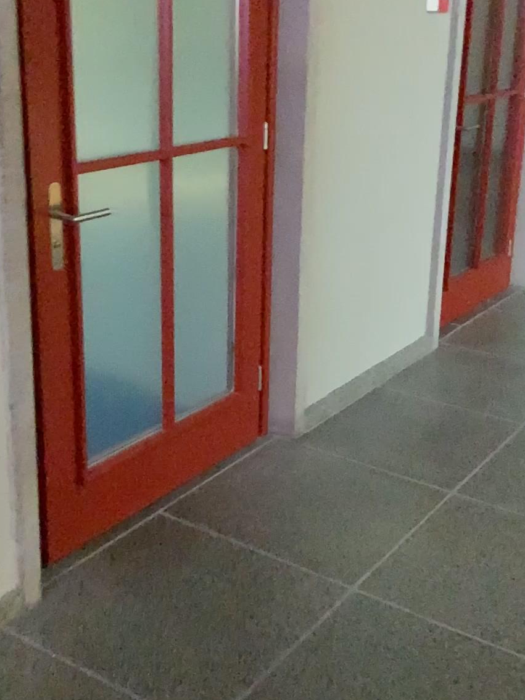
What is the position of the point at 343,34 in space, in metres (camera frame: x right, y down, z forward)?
(0.29, -1.11, 3.37)

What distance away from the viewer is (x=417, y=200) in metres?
4.20

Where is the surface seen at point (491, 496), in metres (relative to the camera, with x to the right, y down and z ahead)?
(0.74, 0.47, 3.20)

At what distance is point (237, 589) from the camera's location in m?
2.69

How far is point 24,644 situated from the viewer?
7.95 feet

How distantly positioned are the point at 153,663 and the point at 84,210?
117 cm

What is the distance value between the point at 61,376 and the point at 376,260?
67.7 inches

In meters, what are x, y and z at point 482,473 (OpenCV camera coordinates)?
(0.74, 0.42, 3.35)

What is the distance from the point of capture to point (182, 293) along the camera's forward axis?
3545 mm

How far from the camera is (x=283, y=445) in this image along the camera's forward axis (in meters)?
3.52

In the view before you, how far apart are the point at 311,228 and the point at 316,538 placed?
3.66ft

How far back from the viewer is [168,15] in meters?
3.12

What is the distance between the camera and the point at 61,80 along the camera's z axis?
239 centimetres

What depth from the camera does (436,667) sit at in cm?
239

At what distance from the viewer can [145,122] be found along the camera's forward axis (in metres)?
3.11

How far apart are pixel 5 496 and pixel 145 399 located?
23.4 inches
